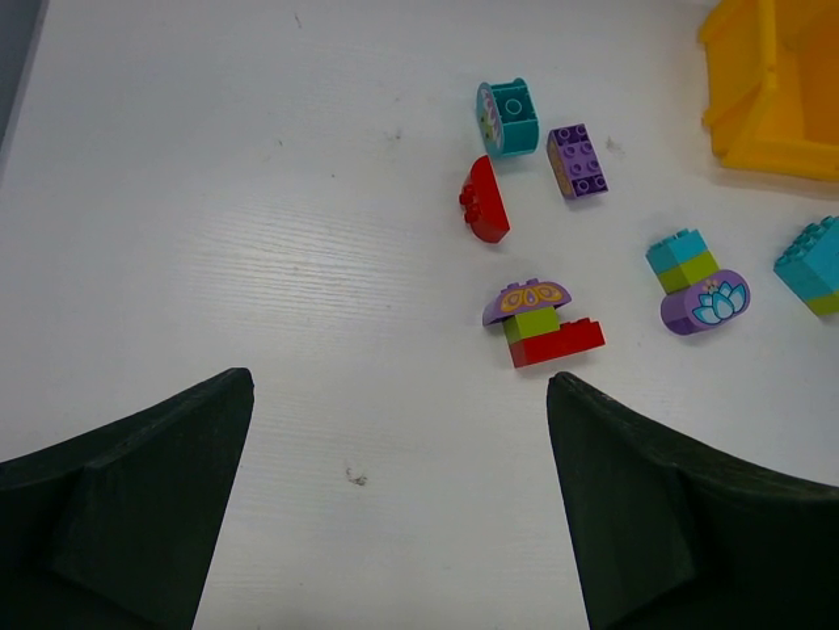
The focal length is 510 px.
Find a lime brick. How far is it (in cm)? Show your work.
Pixel: (528, 324)
Endpoints: (504, 332), (557, 316)
Span in the image = sqrt((557 - 504)^2 + (332 - 316)^2) = 55 px
True span ≈ 4.1 cm
Distance = focal length * true span / span in the image = 510 * 4.1 / 55 = 38.0 cm
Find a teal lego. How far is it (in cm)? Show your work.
Pixel: (505, 110)
Endpoints: (501, 84), (512, 155)
Span in the image = sqrt((512 - 501)^2 + (155 - 84)^2) = 72 px
True span ≈ 5.5 cm
Distance = focal length * true span / span in the image = 510 * 5.5 / 72 = 39.0 cm
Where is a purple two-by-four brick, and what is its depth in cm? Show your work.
Pixel: (578, 156)
Endpoints: (567, 127), (591, 193)
Span in the image = sqrt((591 - 567)^2 + (193 - 127)^2) = 70 px
True span ≈ 5.8 cm
Distance = focal length * true span / span in the image = 510 * 5.8 / 70 = 42.3 cm
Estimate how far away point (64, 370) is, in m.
0.355
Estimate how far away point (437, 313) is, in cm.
40.0
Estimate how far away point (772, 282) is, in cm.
45.0
